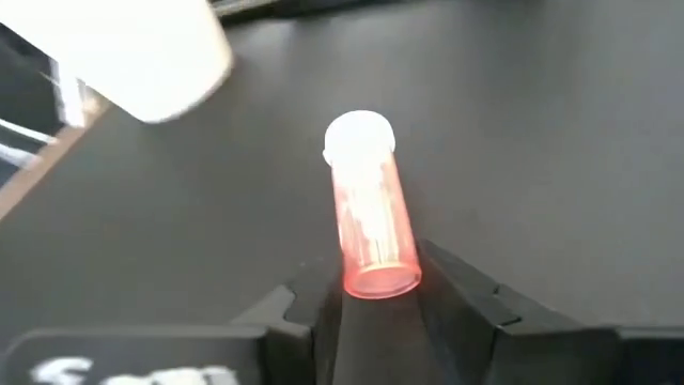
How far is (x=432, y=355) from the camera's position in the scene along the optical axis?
10.0 cm

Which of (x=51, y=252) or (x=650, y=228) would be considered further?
(x=51, y=252)

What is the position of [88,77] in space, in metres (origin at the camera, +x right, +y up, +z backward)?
(-0.165, 0.075, -0.221)

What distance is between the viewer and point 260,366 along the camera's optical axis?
0.035 meters

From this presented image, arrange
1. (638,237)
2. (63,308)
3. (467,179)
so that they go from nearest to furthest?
(638,237) < (467,179) < (63,308)

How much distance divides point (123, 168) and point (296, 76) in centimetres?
13.4

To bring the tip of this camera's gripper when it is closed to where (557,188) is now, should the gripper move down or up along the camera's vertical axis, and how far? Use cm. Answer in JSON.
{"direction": "up", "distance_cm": 2.0}

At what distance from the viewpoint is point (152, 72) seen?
22.3cm

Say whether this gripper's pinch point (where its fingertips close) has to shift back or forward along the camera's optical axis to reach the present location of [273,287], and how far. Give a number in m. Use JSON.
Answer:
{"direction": "forward", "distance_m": 0.025}

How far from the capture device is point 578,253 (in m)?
0.103

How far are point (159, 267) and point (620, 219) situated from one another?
183 millimetres

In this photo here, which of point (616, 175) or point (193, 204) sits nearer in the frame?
point (616, 175)

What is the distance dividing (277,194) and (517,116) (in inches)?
4.38

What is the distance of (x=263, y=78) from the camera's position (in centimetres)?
24.0

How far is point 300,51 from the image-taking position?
0.244 m

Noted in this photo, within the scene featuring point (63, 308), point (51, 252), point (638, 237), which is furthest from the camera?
point (51, 252)

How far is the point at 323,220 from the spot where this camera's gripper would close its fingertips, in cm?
4.2

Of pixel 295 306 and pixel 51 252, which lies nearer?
pixel 295 306

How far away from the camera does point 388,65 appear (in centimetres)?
19.7

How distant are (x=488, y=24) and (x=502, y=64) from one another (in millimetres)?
39

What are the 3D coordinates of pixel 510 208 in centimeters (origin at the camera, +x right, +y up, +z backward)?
(5.8, -0.5, -12.0)

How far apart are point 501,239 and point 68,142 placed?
34.8cm

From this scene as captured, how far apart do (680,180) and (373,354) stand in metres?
0.109

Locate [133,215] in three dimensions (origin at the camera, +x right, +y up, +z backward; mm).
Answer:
(-121, -12, -196)

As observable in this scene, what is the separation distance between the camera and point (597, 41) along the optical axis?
15.2 cm

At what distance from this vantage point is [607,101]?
0.433 feet

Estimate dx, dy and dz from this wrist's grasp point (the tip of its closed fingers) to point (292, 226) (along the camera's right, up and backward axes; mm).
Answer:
(-33, 5, -40)
